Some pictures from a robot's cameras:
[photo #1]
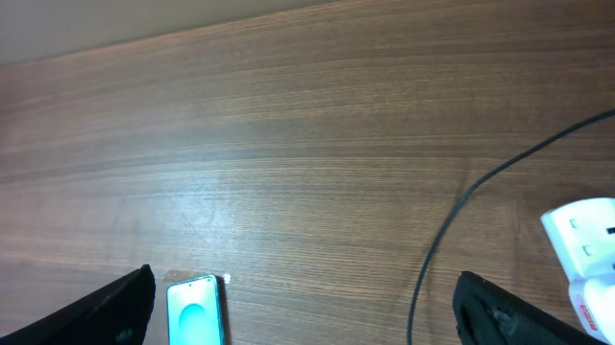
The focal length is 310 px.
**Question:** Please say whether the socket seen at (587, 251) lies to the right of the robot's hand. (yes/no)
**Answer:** Yes

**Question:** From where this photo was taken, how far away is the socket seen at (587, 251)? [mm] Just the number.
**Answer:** 246

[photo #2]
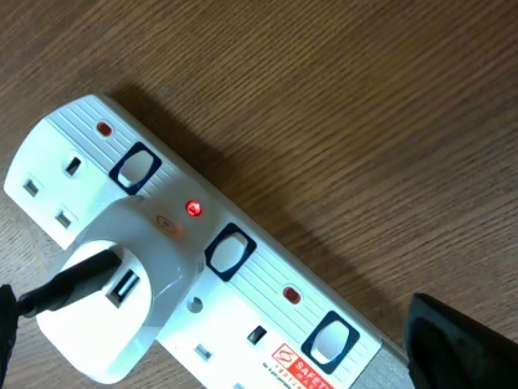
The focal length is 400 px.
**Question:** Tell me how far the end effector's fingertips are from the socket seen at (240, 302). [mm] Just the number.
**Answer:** 75

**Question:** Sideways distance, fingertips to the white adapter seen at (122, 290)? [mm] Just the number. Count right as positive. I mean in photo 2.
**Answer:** -31

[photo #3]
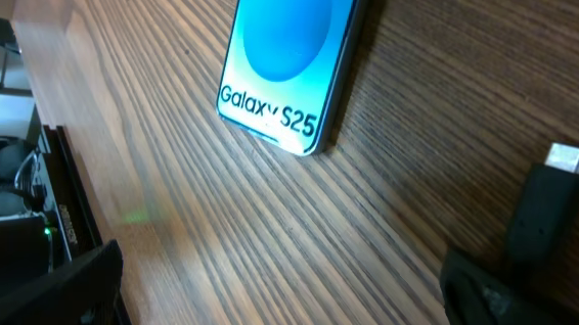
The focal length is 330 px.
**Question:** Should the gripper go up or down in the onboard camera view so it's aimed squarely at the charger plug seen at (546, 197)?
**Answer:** up

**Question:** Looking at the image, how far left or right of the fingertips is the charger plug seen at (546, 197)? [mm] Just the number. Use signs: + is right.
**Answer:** 67

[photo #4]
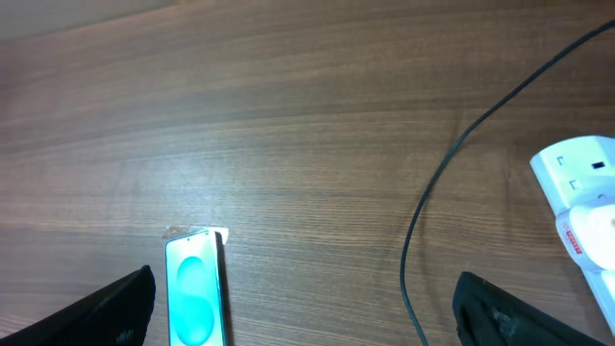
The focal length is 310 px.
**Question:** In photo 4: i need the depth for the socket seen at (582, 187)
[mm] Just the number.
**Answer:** 252

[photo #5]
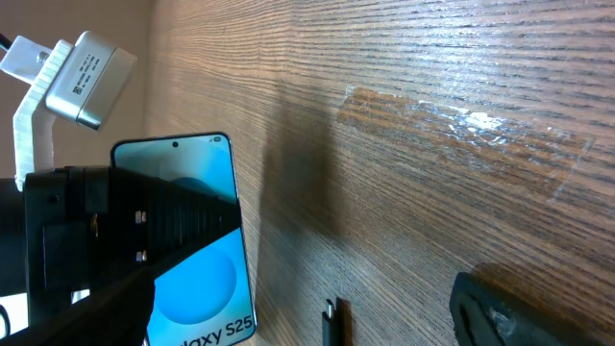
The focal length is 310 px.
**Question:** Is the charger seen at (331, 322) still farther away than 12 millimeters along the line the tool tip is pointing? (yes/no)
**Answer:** Yes

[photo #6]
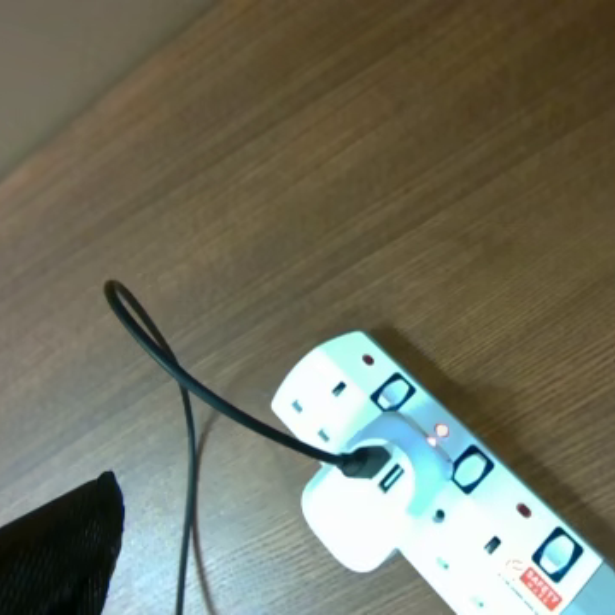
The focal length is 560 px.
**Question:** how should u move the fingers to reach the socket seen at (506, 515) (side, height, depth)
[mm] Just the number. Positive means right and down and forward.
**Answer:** 54, 126, 124

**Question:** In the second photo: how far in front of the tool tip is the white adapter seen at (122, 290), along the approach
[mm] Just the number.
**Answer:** 38

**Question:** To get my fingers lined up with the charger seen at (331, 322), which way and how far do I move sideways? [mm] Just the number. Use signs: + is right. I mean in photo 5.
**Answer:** 12

